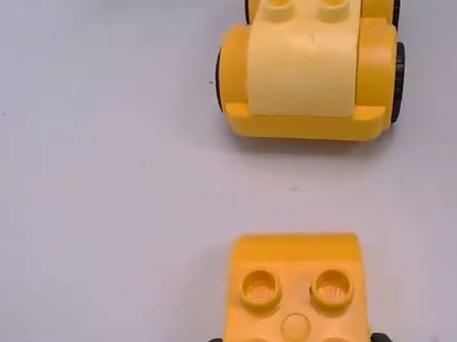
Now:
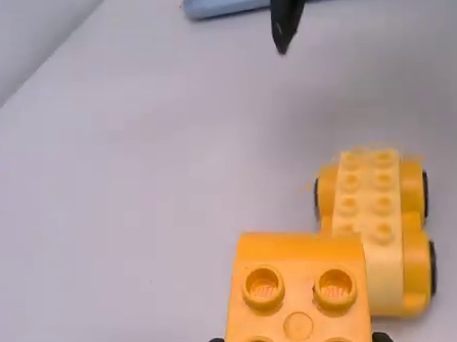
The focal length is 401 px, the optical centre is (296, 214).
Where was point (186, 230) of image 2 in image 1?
[66, 49]
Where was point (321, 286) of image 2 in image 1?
moved
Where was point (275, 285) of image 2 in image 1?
moved
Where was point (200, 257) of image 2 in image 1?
[80, 80]
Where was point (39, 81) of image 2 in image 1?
out of view
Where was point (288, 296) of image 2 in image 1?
moved
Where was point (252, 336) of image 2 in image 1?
moved
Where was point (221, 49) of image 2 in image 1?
out of view
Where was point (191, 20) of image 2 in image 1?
out of view
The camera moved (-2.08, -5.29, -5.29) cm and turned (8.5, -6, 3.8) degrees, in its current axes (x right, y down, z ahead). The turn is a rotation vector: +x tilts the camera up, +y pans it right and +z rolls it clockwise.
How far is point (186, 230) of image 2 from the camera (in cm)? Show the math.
Match in image 1: (66, 49)
Lens distortion: small
Without the rotation = (66, 49) rotated by (-8.5, 6, -3.8) degrees = (120, 134)
Parallax in y = 134 - 230 = -96 px
Pixels from centre = 134 - 214 = -80 px
Depth = (focal length * move down - pixels from centre * move ahead) / parallax = (401 * (-5.29) - (-80) * (-5.29)) / (-96) = (-2121.29 - 423.2) / (-96) = -2544.49 / (-96) = 26.5 cm
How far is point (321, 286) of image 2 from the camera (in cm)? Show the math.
Match in image 1: it moved, so can't triangulate
Depth ~ 9.2 cm
